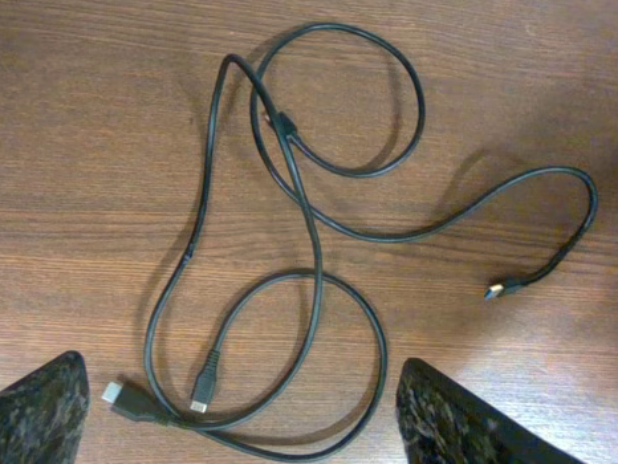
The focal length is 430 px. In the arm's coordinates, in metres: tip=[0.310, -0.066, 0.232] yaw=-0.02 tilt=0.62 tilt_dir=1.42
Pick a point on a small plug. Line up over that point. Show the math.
Small plug: pixel (204, 383)
Where the gripper would land: (219, 319)
Offset right in the picture ≈ -0.010 m
Offset up in the picture ≈ -0.048 m
Picture right, in the arm's axes = (cos(yaw), sin(yaw)) = (cos(-0.02), sin(-0.02)) = (1.000, -0.020)
Picture up, in the arm's axes = (-sin(yaw), cos(yaw)) = (0.020, 1.000)
Move = offset right * picture right + offset up * picture up = -0.010 * (1.000, -0.020) + (-0.048) * (0.020, 1.000) = (-0.011, -0.048) m
New position = tip + move = (0.310, -0.066) + (-0.011, -0.048) = (0.299, -0.114) m
Distance to move = sqrt((-0.011)^2 + (-0.048)^2) = 0.049 m
Lined up already (within 0.02 m)? 0.049 >= 0.02, so no
